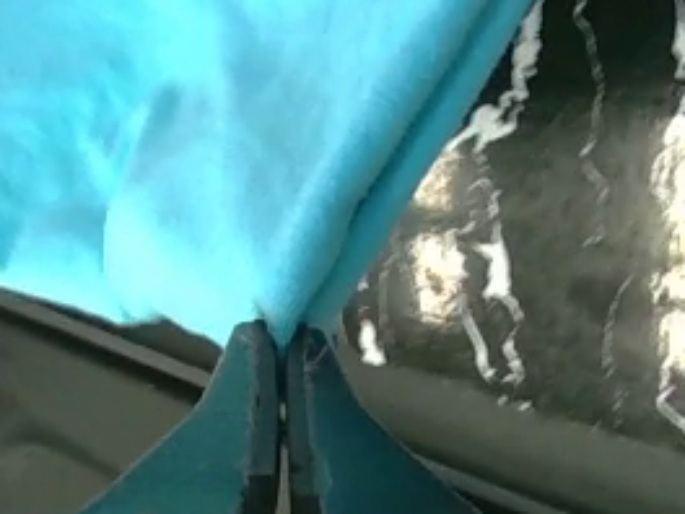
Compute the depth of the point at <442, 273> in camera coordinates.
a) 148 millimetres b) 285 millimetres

b)

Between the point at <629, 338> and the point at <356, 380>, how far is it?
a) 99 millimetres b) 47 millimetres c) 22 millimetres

a)

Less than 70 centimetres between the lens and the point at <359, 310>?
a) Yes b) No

a)

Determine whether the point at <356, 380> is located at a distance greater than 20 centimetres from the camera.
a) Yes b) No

a)

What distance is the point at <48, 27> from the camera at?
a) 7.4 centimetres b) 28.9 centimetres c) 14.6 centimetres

b)

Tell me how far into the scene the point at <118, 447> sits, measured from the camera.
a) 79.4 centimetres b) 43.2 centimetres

b)

